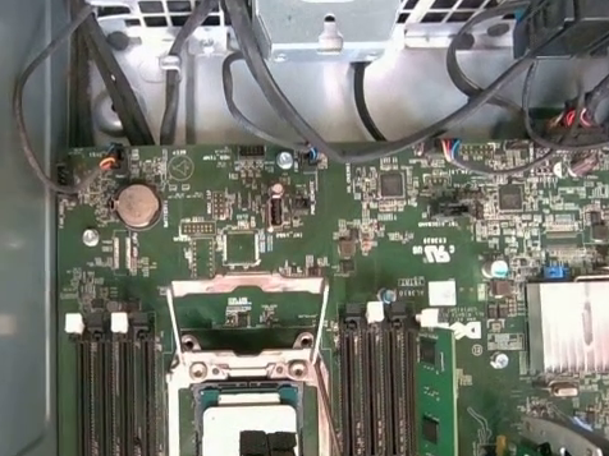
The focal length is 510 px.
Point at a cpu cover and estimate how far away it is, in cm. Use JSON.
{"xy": [245, 281], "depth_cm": 24.2}
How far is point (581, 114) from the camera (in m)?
0.234
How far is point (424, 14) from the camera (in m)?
0.249
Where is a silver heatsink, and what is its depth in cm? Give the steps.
Location: (586, 325)
Opposite edges: (581, 281), (581, 371)
Span in pixels = 371 - 281 = 90 px
True span: about 4.2 cm
Distance from the camera = focal length * true span / span in pixels = 510 * 4.2 / 90 = 23.8 cm
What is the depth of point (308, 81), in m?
0.262
